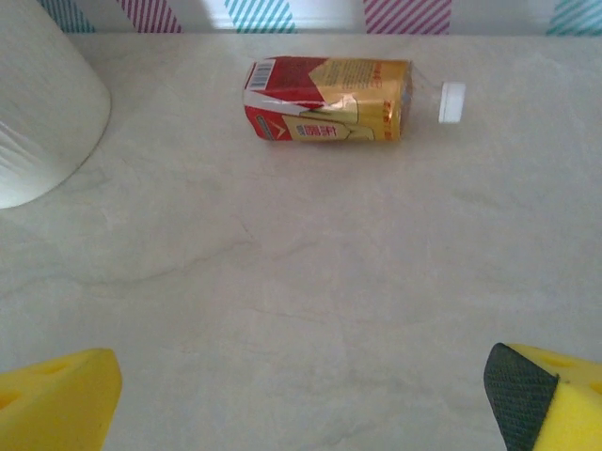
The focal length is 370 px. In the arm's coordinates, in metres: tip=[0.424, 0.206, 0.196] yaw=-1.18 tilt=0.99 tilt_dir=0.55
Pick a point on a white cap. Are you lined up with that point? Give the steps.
White cap: pixel (452, 91)
Where the gripper would land if lowered straight down: (366, 406)
Offset right in the image ~ 0.092 m
Offset up in the image ~ 0.213 m
Image right, in the arm's axes = (cos(yaw), sin(yaw)) = (cos(-1.18), sin(-1.18)) = (0.381, -0.925)
Image up, in the arm's axes = (-sin(yaw), cos(yaw)) = (0.925, 0.381)
Move = offset right * image right + offset up * image up = 0.092 * (0.381, -0.925) + 0.213 * (0.925, 0.381) = (0.232, -0.004) m
Goal = tip + move = (0.424, 0.206) + (0.232, -0.004) = (0.656, 0.202) m
Distance to move = sqrt(0.232**2 + (-0.004)**2) = 0.232 m
Lined up (within 0.02 m)? 0.232 >= 0.02, so no
